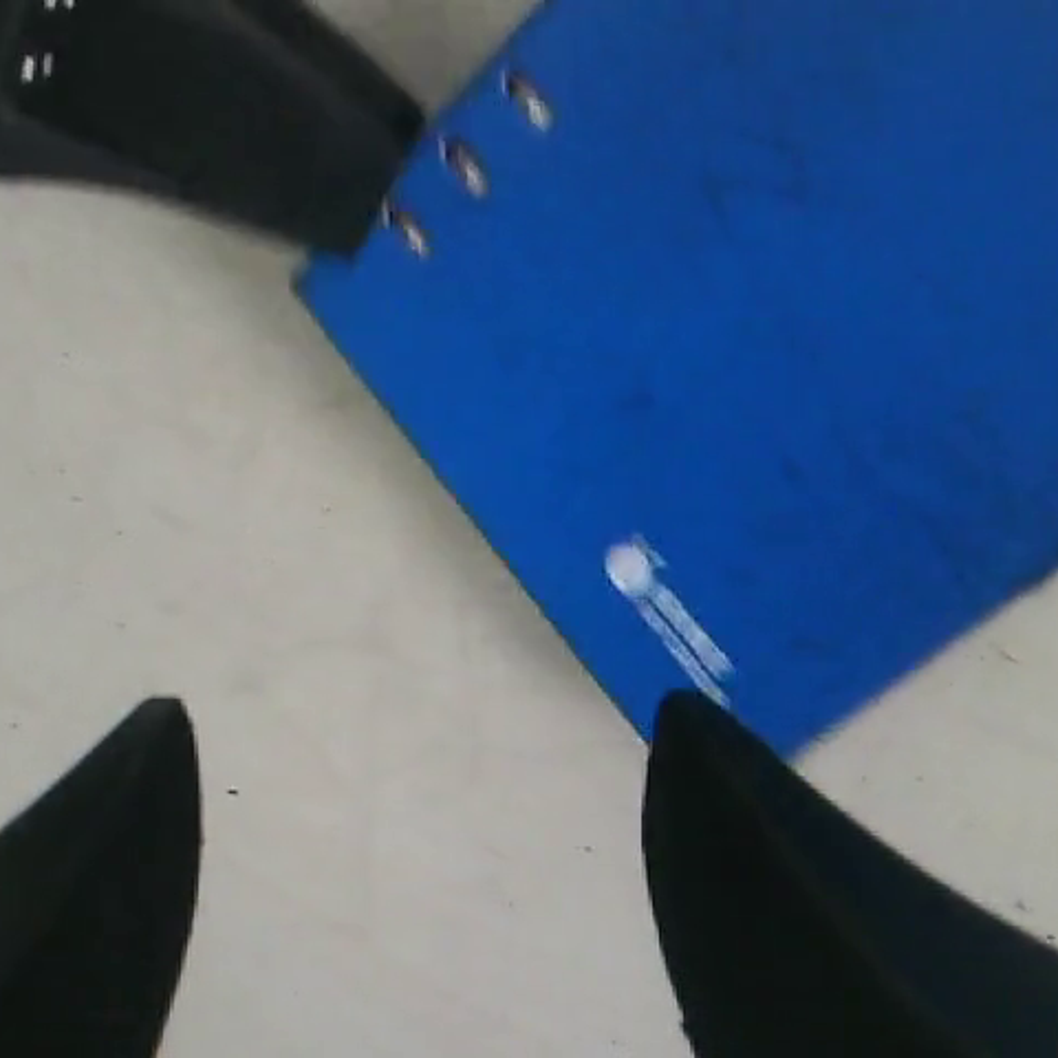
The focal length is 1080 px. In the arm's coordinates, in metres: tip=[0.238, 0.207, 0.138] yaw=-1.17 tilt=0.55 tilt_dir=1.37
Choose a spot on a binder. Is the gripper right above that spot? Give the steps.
Binder: at (737, 296)
Where the gripper would land: (638, 647)
Error right in the image ≈ 0.017 m
Error up in the image ≈ 0.063 m
Image right, in the arm's axes = (cos(yaw), sin(yaw)) = (cos(-1.17), sin(-1.17)) = (0.390, -0.921)
Image up, in the arm's axes = (-sin(yaw), cos(yaw)) = (0.921, 0.390)
Move = error right × image right + error up × image up = 0.017 × (0.390, -0.921) + 0.063 × (0.921, 0.390) = (0.065, 0.009) m
Target = tip + move = (0.238, 0.207) + (0.065, 0.009) = (0.303, 0.216) m
Length of the move = √(0.065² + 0.009²) = 0.066 m
Lined up (within 0.02 m)? 0.066 ≥ 0.02, so no
